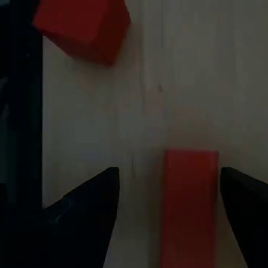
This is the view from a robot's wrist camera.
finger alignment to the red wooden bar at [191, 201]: 7 millimetres right, 4 millimetres down
